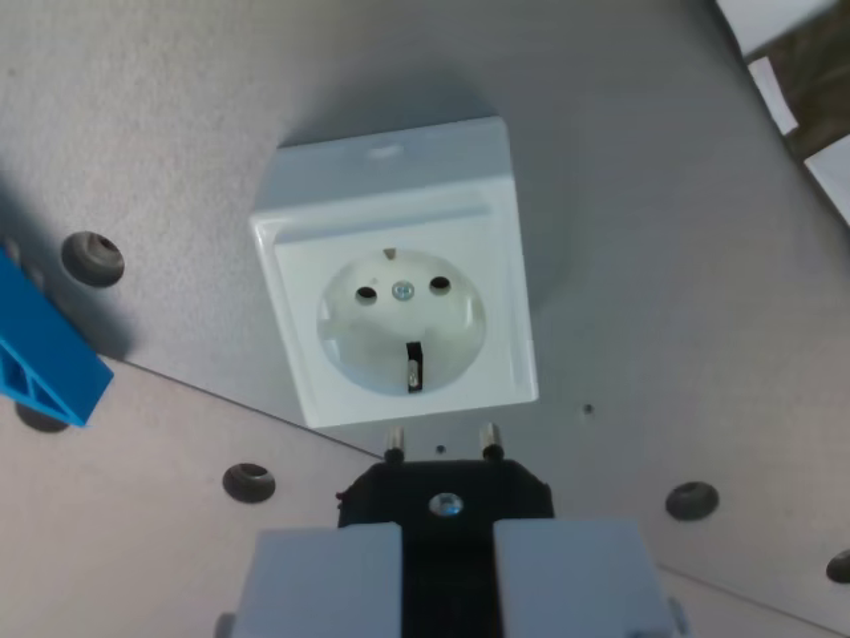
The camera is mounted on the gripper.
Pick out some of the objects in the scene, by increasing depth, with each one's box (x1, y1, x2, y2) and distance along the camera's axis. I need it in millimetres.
white power socket: [251, 118, 538, 428], 198 mm
blue plastic part: [0, 251, 113, 427], 225 mm

